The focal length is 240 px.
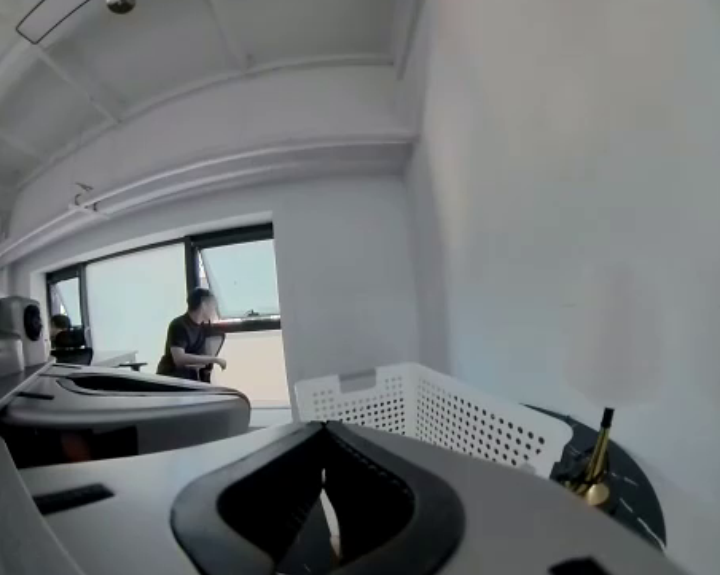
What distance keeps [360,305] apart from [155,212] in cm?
196.5

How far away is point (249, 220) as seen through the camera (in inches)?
72.42

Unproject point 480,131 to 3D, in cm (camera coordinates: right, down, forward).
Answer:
(45.7, -58.4, 79.1)

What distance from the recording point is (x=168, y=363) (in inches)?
52.65

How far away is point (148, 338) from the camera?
1.866m

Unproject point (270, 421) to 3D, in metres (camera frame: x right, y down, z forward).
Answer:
(-0.758, 1.151, 1.790)

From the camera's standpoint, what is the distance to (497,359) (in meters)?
0.857

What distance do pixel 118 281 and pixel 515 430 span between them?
3.201 meters

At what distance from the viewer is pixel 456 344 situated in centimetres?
120.6

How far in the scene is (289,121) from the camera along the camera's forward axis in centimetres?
163.6

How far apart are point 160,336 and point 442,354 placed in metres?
2.518

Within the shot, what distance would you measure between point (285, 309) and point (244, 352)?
64.6 centimetres

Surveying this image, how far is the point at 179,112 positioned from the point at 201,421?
2.683 meters

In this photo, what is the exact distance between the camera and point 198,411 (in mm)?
82

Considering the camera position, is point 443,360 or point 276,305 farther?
point 276,305

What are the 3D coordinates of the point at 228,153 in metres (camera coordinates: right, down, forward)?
(-0.767, -0.825, 1.234)

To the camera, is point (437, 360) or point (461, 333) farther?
point (437, 360)

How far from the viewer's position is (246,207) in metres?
1.712

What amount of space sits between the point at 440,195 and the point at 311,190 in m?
0.985

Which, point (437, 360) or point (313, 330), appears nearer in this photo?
point (437, 360)

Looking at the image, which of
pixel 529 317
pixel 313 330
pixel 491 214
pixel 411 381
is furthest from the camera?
pixel 313 330

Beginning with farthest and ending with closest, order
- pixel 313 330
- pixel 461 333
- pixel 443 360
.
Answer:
pixel 313 330 → pixel 443 360 → pixel 461 333

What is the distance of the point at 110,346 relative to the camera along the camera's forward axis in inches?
71.43
